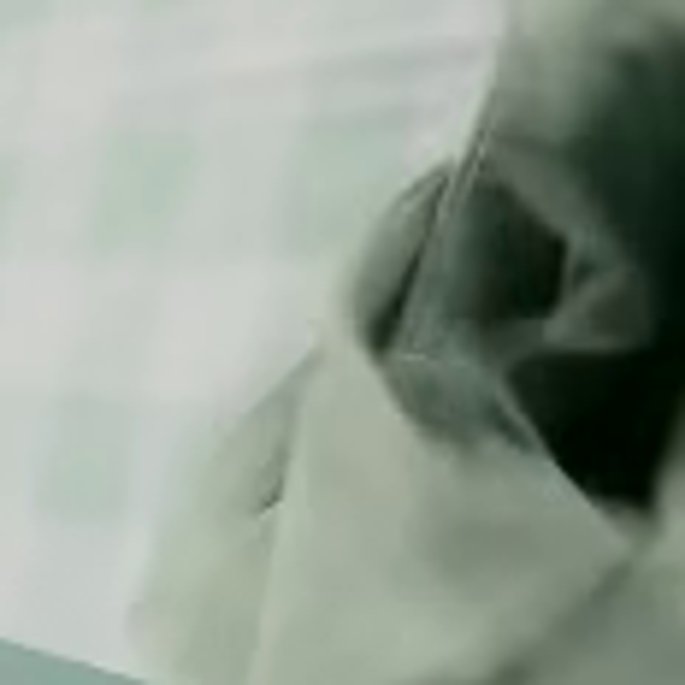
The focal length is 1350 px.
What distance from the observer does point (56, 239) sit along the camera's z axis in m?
0.42

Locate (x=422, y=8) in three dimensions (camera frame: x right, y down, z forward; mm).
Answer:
(19, -81, 345)

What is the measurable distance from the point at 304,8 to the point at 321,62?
1.8 cm

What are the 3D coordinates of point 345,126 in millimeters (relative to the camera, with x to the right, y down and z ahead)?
(0, -54, 353)

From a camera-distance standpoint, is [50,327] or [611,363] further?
[50,327]

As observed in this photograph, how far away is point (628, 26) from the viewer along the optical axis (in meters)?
0.30

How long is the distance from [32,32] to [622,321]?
0.826 feet

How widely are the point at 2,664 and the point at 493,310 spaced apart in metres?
0.20

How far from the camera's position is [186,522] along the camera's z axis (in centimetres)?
35.9

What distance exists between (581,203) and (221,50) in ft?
0.46

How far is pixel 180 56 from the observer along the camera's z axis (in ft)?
1.32

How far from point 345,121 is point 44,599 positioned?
16.3cm

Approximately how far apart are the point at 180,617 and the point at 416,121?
139mm

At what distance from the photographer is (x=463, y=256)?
299 millimetres

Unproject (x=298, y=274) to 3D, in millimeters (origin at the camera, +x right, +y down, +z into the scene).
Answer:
(-12, -17, 352)

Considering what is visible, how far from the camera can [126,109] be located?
413 millimetres

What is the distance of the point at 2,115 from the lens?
0.46 meters

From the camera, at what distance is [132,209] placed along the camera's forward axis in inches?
15.79

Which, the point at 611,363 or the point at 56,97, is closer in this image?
the point at 611,363

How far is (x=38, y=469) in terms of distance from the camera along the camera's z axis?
1.331ft

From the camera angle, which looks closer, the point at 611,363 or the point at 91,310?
the point at 611,363
